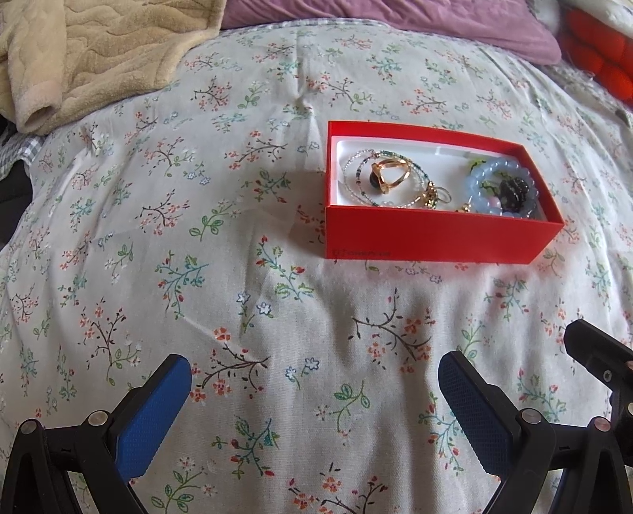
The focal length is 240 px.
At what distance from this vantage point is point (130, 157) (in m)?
0.300

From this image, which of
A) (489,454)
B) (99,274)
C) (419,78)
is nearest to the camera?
(489,454)

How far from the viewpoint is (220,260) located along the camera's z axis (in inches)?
8.16

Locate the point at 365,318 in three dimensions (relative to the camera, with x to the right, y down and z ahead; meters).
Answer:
(0.032, 0.035, 0.188)

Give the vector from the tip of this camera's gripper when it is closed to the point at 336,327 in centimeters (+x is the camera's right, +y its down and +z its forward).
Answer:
(1.3, 0.5, 5.6)

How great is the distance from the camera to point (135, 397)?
7.5 centimetres

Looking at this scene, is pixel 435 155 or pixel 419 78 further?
pixel 419 78

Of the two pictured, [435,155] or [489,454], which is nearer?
[489,454]

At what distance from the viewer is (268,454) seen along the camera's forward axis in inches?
5.66

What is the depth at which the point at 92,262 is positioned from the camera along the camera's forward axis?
8.73 inches

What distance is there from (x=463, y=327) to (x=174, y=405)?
0.588 ft

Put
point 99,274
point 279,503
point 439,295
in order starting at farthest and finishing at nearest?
1. point 99,274
2. point 439,295
3. point 279,503

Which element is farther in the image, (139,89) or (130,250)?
(139,89)

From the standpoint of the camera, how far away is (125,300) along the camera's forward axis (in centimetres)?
19.7

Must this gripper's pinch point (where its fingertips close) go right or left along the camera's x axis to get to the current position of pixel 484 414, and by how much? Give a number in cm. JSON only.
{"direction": "right", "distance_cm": 5.3}

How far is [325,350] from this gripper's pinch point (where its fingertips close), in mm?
54

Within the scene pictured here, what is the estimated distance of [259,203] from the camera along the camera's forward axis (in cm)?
23.0

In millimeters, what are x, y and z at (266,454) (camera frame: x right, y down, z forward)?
(-30, 111, 144)

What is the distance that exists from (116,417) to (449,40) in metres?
0.623

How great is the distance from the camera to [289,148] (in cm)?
26.6

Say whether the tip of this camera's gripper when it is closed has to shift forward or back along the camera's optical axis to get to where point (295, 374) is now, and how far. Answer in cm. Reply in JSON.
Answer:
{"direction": "forward", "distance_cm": 4.2}

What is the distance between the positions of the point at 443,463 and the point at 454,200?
18.2 centimetres

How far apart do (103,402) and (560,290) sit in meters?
0.372

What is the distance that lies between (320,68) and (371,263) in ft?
0.894

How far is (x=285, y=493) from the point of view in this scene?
13.0cm

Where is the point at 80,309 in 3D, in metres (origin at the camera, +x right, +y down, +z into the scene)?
(-0.216, 0.040, 0.197)

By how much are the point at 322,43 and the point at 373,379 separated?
1.385 ft
